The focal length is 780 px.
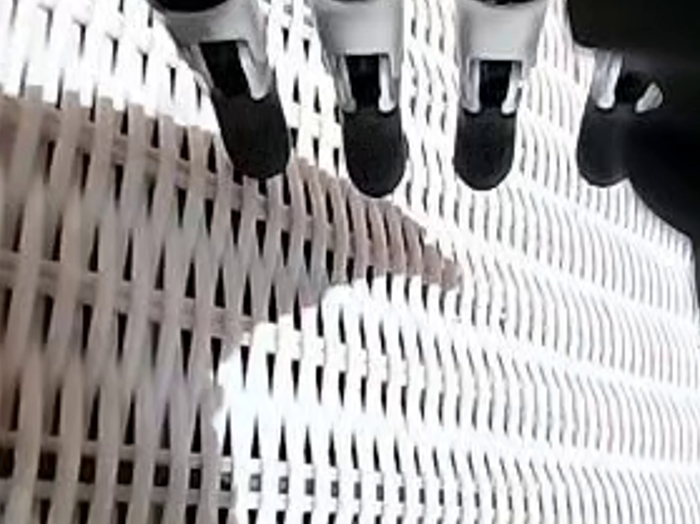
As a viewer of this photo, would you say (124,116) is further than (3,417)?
Yes

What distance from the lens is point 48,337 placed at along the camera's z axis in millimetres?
126

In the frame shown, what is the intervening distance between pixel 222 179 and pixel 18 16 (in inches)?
1.71

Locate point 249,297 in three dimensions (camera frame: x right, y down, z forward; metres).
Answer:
(-0.019, 0.007, 0.155)

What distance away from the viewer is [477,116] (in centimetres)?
14.7

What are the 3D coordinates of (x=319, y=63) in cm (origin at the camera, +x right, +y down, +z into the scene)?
(-0.7, -4.6, 19.9)

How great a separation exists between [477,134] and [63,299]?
0.079m

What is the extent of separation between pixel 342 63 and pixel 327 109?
0.193 ft

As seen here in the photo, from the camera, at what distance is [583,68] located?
293 millimetres

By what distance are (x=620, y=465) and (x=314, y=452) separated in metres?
0.110

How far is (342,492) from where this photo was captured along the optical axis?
5.86 inches

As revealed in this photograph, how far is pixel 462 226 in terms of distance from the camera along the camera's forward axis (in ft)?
0.695

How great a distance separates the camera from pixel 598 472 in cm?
20.7

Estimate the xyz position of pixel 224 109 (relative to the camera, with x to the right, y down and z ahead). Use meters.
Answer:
(-0.021, -0.025, 0.139)

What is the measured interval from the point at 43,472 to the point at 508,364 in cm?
12.1

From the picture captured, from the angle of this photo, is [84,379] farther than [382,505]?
No

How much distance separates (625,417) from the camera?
227mm

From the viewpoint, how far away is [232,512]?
13.2 centimetres

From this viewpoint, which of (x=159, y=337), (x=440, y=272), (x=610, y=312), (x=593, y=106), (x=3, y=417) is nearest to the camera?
(x=3, y=417)

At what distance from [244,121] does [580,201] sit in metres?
0.151

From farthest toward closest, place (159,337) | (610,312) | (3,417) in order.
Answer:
1. (610,312)
2. (159,337)
3. (3,417)

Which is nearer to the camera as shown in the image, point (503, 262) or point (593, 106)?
point (593, 106)

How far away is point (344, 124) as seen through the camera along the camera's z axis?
5.88 inches
